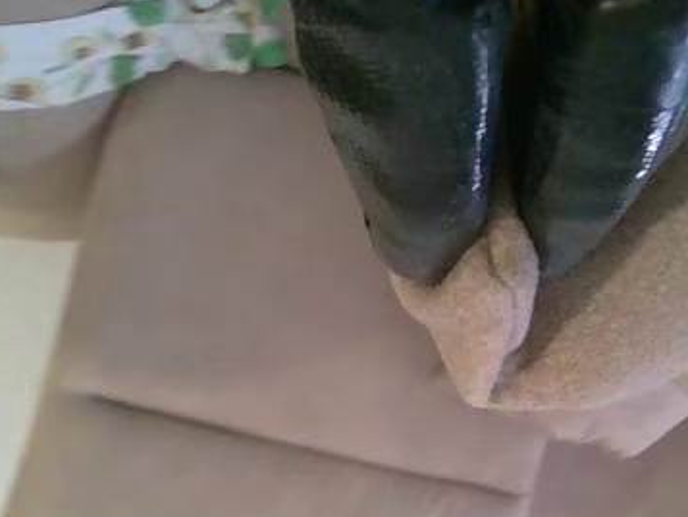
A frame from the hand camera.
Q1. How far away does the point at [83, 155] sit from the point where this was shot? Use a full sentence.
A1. The distance from the camera to the point at [83, 155] comes out to 0.906 m.

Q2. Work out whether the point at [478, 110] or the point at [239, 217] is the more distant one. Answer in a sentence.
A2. Given the point at [478, 110] and the point at [239, 217], the farther one from the lens is the point at [239, 217].

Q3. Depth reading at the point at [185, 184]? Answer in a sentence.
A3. The distance between the lens and the point at [185, 184] is 0.876 m.

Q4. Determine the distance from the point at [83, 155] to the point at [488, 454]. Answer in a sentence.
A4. Between the point at [83, 155] and the point at [488, 454], the distance is 0.581 m.

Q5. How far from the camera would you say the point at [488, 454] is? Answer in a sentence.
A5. The point at [488, 454] has a depth from the camera of 0.902 m.

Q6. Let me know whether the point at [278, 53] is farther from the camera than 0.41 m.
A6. yes

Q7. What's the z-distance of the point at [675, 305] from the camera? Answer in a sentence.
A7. The picture puts the point at [675, 305] at a depth of 0.097 m.

